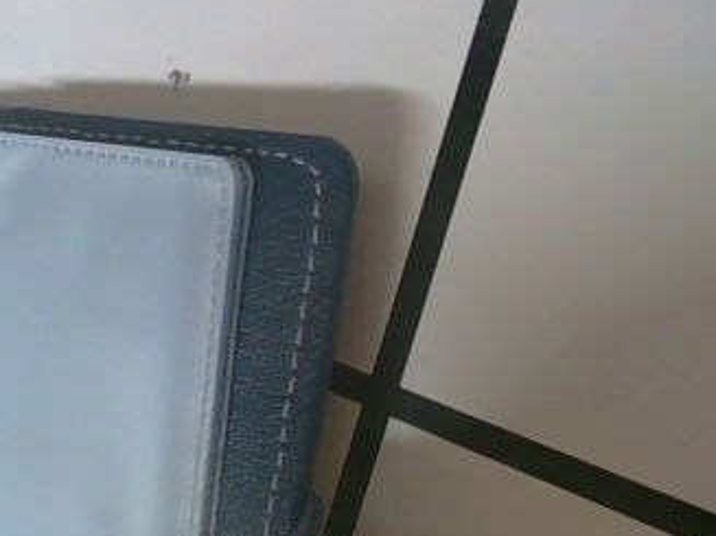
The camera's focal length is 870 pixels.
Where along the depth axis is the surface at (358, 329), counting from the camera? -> 11.0 cm
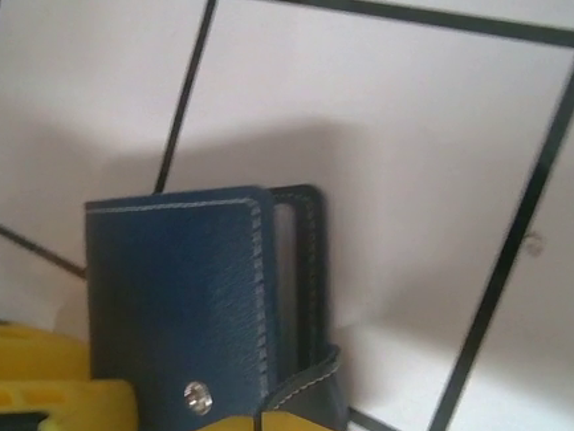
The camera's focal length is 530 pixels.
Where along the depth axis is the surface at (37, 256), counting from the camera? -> 18.5 cm
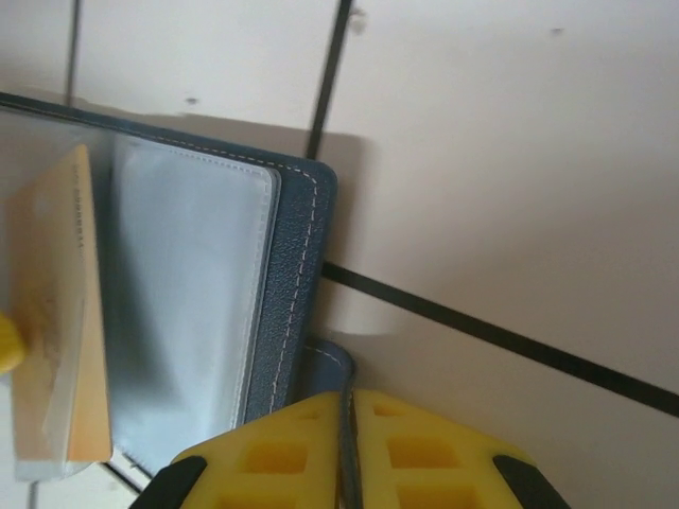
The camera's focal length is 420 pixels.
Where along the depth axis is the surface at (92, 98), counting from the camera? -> 13.6 cm
